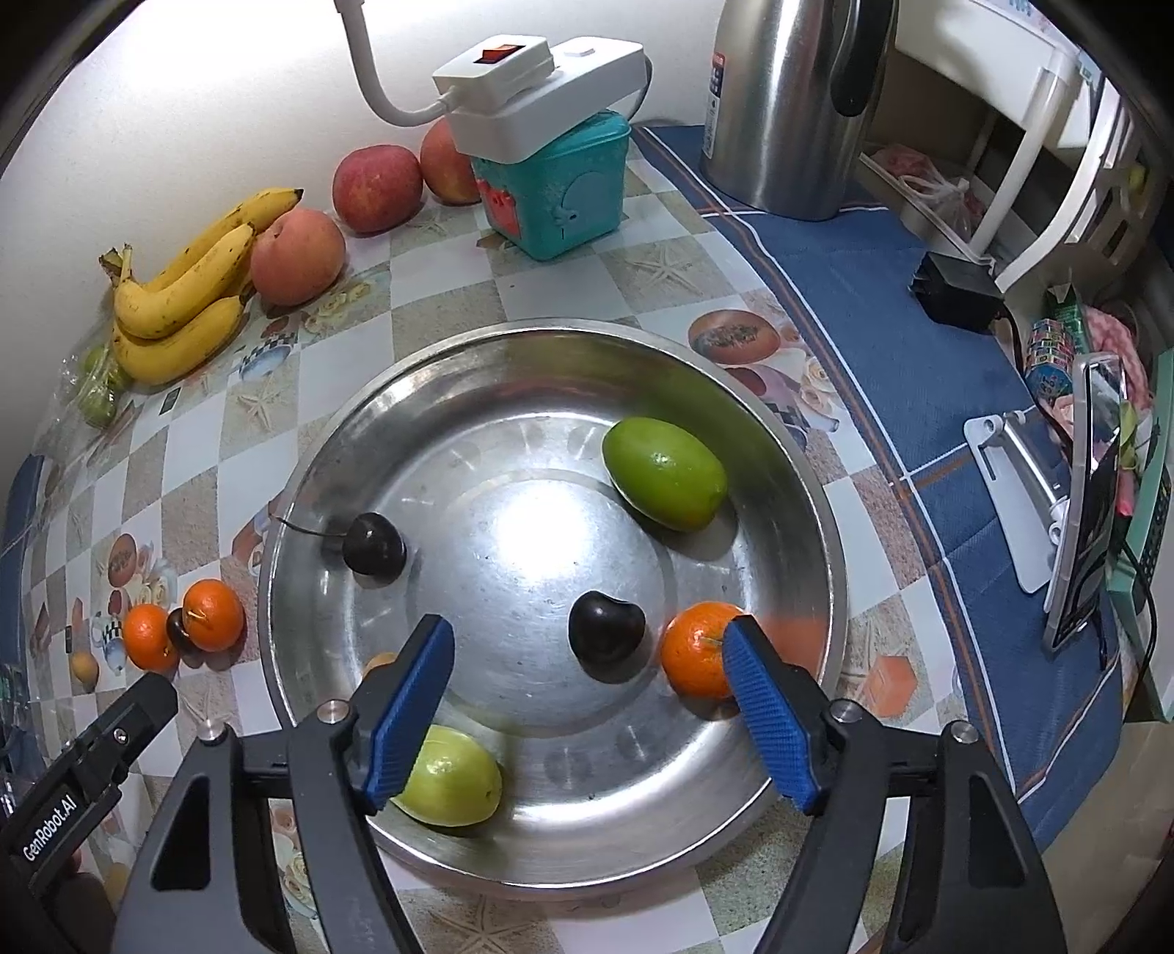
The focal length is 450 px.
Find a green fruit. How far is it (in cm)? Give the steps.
Location: (665, 474)
Edge pixels: (612, 426), (715, 515)
Size in pixels = √((715 - 612)² + (515 - 426)²) = 136 px
True size ≈ 5.5 cm
Depth = focal length · true size / size in pixels = 450 · 5.5 / 136 = 18.2 cm
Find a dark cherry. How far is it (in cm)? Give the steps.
Location: (606, 635)
Edge pixels: (568, 619), (639, 644)
Size in pixels = √((639 - 568)² + (644 - 619)²) = 75 px
True size ≈ 2.8 cm
Depth = focal length · true size / size in pixels = 450 · 2.8 / 75 = 16.8 cm
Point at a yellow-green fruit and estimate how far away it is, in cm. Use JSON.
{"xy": [452, 778], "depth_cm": 13.1}
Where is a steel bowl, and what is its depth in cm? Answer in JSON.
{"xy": [558, 329], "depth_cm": 19.2}
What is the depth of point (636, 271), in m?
0.249
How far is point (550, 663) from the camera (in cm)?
17.6
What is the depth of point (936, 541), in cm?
18.3
